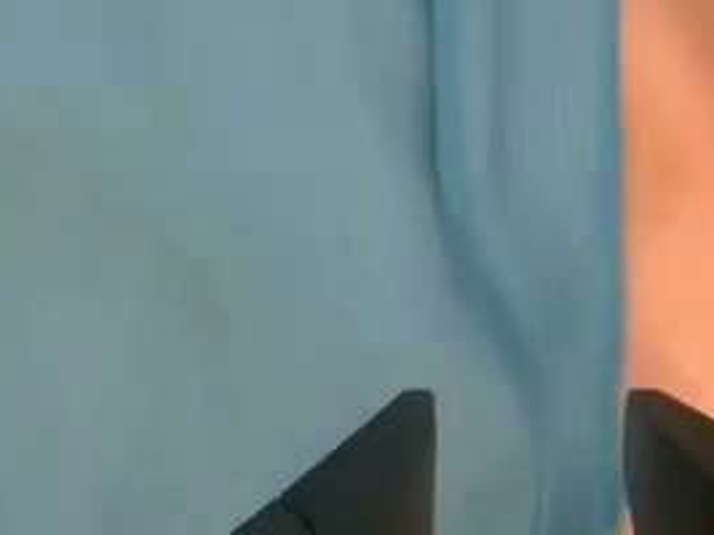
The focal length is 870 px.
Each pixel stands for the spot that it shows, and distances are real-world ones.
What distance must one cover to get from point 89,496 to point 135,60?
0.100 metres

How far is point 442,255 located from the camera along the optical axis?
0.200m

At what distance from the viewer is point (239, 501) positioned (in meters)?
0.206

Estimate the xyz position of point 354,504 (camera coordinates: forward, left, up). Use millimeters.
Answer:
(73, 0, -20)

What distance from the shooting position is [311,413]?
20.4 centimetres

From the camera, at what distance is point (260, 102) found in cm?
19.9

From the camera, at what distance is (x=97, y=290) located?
0.204 m

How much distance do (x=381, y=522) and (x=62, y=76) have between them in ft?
0.525

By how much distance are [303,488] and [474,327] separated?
129 millimetres

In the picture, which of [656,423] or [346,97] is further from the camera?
[346,97]

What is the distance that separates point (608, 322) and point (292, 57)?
3.74 inches

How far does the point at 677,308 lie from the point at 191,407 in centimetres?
11.6

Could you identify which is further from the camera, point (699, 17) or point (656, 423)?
point (699, 17)

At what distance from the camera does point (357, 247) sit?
0.660 feet

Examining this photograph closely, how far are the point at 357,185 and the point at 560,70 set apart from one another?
0.176ft

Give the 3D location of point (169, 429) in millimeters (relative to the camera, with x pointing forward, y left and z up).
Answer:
(206, 42, -37)

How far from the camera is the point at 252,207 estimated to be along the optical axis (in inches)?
7.92

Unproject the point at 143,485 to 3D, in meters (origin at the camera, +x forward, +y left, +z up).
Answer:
(0.207, 0.049, -0.051)

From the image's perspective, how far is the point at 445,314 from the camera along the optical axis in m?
0.202

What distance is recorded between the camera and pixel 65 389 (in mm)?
206
